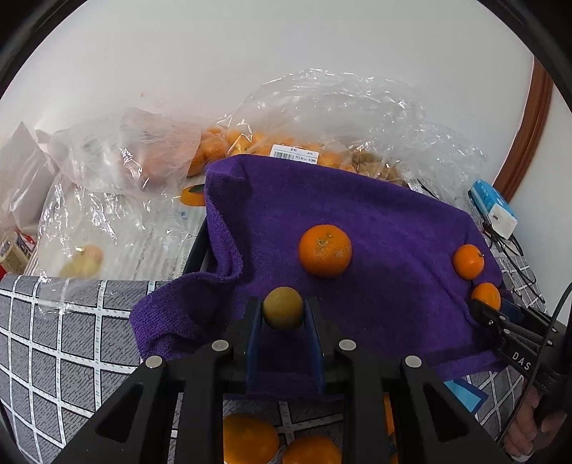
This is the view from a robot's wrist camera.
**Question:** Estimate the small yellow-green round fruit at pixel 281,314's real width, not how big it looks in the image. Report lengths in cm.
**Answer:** 2.2 cm

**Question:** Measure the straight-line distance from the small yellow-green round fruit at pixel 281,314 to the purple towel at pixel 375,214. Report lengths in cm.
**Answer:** 18.2 cm

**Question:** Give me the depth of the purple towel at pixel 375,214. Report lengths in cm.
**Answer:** 23.4 cm

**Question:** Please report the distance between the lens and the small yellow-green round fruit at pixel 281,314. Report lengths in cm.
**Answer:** 10.6 cm

